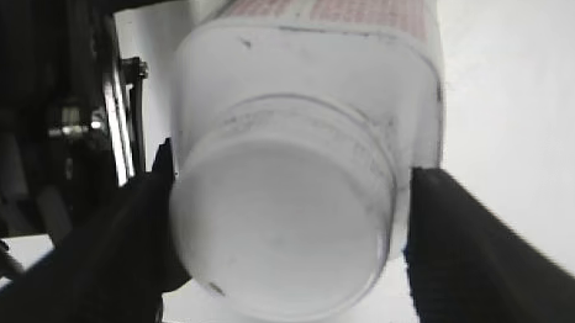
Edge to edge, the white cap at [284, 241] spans 35 mm.
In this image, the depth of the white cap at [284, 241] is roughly 96 mm.
